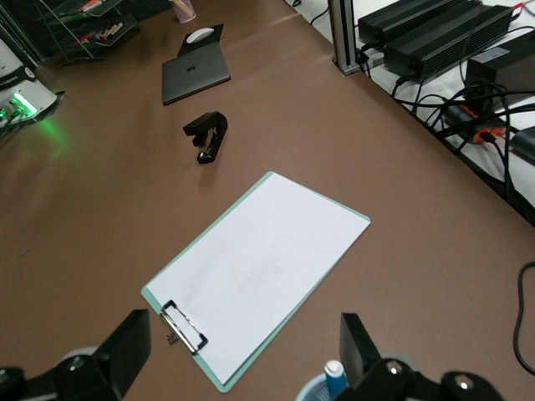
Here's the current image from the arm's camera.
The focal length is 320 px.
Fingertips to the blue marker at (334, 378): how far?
Roughly 14.2 cm.
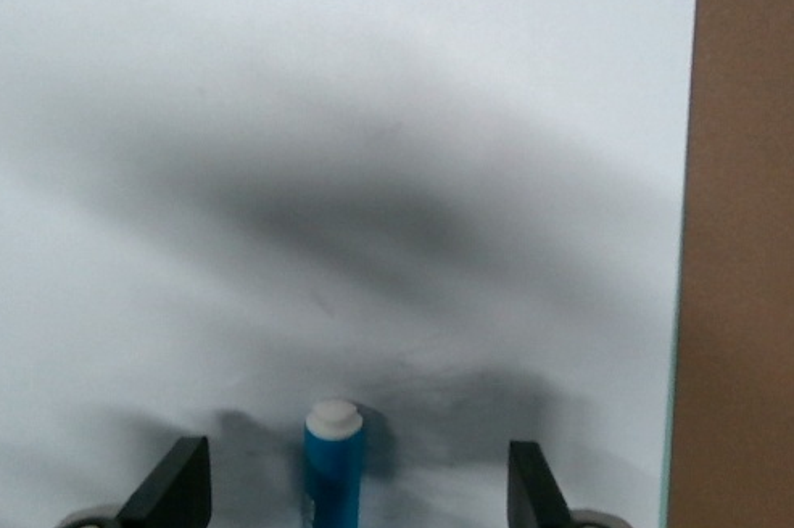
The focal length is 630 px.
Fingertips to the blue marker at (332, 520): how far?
Roughly 2.2 cm.
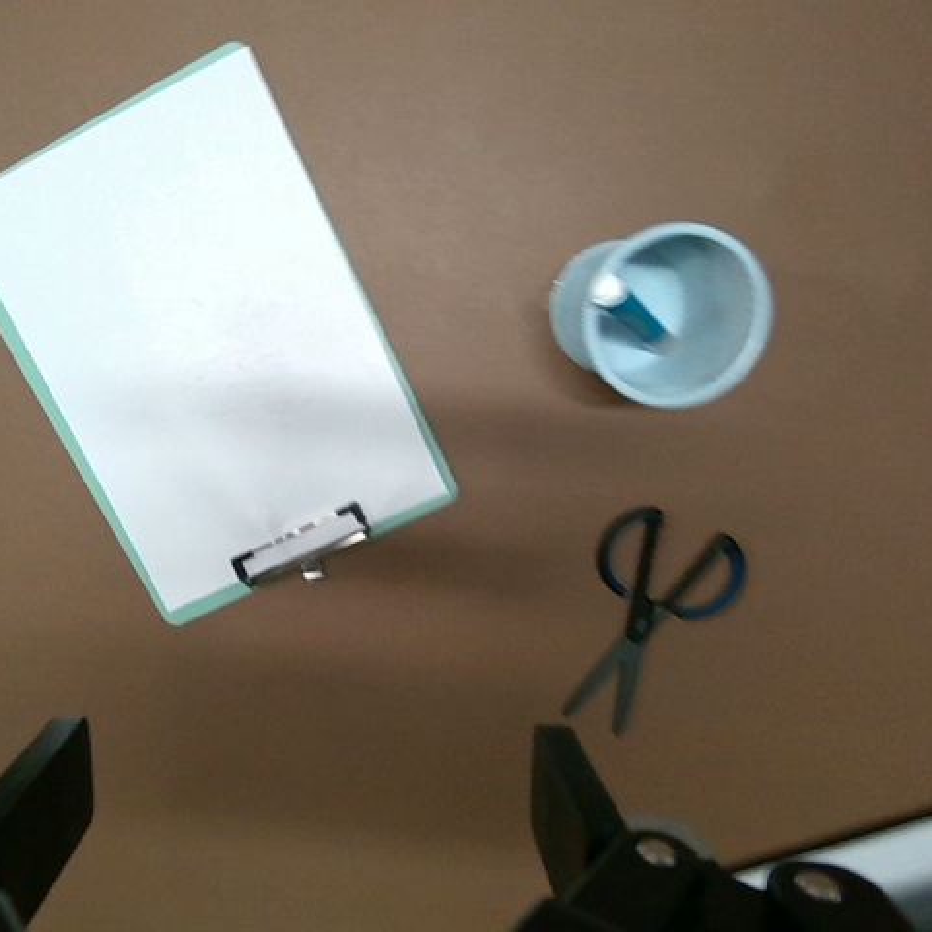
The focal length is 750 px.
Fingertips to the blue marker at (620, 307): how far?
Roughly 30.0 cm.
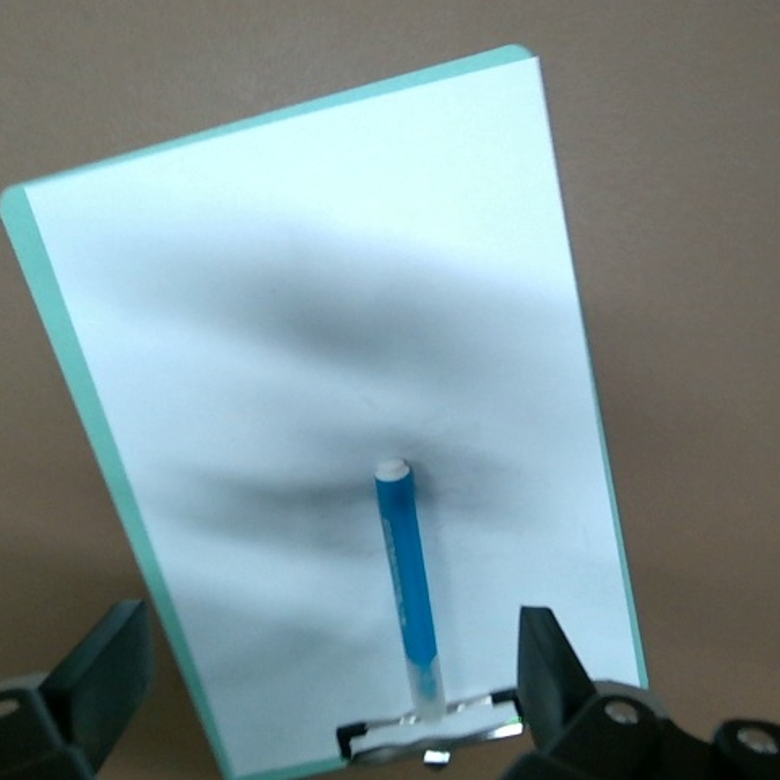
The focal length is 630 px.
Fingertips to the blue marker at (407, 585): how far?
Roughly 12.7 cm.
